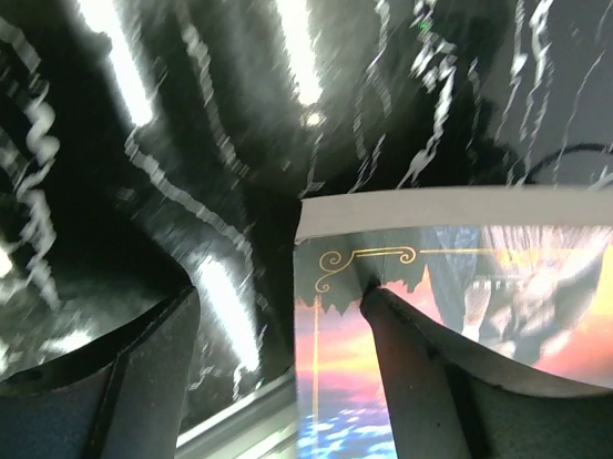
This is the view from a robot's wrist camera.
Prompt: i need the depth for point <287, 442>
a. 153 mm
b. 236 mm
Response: b. 236 mm

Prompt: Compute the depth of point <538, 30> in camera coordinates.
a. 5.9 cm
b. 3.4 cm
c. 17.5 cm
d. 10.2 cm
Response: c. 17.5 cm

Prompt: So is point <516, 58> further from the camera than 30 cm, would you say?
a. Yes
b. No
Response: b. No

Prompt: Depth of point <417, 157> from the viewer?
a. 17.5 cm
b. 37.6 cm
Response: a. 17.5 cm

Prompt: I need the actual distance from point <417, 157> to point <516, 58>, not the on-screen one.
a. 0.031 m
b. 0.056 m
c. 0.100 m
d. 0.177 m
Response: b. 0.056 m

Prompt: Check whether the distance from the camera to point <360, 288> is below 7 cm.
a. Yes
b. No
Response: b. No

